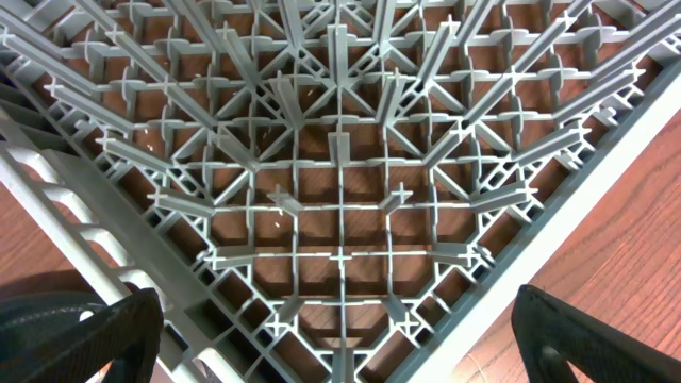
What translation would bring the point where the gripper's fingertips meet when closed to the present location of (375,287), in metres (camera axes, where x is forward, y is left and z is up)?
(0.195, -0.032, -0.047)

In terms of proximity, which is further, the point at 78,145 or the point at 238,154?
the point at 78,145

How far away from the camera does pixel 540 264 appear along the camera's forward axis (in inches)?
10.31

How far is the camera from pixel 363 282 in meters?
0.290

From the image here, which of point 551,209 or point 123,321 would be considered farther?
point 551,209

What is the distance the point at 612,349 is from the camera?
6.4 centimetres

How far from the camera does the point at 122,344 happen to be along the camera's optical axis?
0.248 ft

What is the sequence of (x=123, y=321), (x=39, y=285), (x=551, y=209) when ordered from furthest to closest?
(x=39, y=285)
(x=551, y=209)
(x=123, y=321)

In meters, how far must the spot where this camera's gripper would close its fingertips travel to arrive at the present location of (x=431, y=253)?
0.190

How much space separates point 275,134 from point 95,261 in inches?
6.43

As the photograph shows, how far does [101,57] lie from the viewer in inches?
12.45

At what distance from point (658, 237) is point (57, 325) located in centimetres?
51.3

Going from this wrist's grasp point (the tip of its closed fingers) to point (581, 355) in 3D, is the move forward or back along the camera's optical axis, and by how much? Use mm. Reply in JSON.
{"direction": "back", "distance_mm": 24}

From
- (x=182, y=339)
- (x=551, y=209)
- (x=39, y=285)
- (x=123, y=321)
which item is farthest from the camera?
(x=39, y=285)

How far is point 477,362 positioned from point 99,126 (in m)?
0.383

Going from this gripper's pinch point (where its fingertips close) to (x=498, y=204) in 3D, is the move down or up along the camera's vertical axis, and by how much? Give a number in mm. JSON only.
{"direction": "up", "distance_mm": 24}

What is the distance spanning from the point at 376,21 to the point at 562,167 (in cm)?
20.3

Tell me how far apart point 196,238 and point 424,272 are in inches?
7.70

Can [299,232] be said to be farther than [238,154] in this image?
Yes

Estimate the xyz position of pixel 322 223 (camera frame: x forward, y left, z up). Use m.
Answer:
(0.296, 0.012, -0.029)

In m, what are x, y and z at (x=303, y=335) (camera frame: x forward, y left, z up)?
(0.276, 0.027, -0.117)

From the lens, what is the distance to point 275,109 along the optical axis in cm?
30.6

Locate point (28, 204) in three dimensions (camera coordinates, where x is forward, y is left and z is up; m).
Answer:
(0.205, 0.186, -0.009)

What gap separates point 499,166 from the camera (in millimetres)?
282

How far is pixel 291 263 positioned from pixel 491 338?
178 mm

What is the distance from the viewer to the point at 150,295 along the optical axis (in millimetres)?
88

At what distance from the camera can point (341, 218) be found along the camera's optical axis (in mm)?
286
